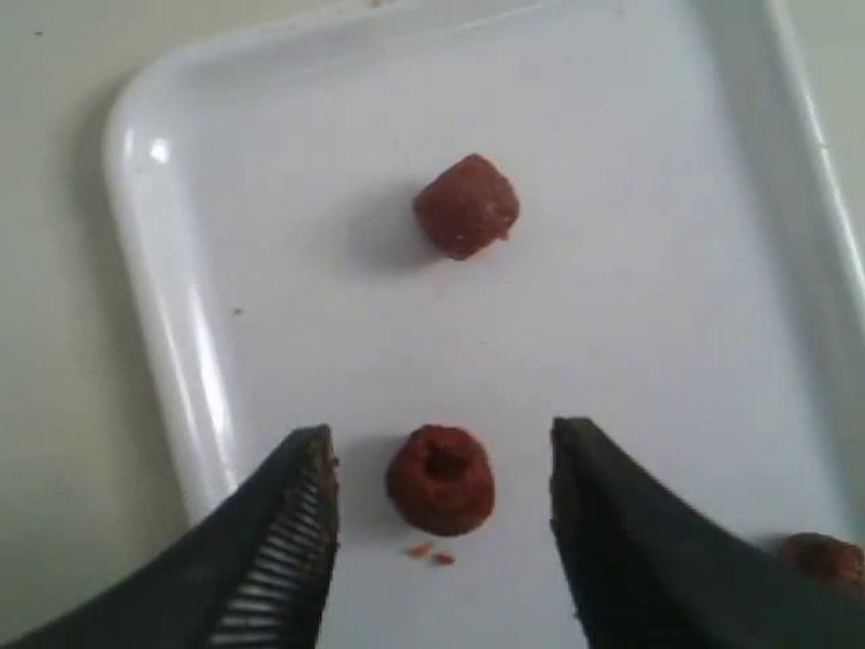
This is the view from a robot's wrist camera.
the tray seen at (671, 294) side relative to gripper (left/right) ... right
TCP to the tray along tool axis (mm) ... 82
the tray height off gripper centerline, wrist view (mm; positive means up) ... 3
